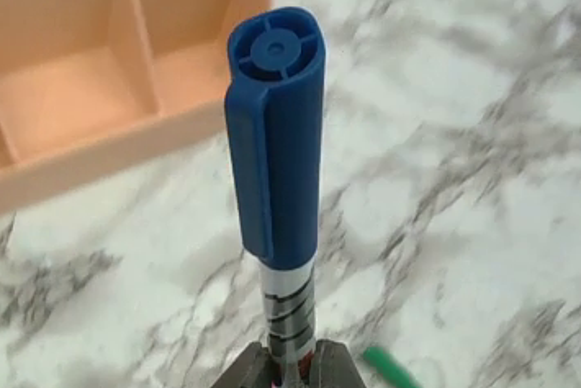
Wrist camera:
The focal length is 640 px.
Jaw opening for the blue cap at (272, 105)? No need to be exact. It measures about 1 cm.
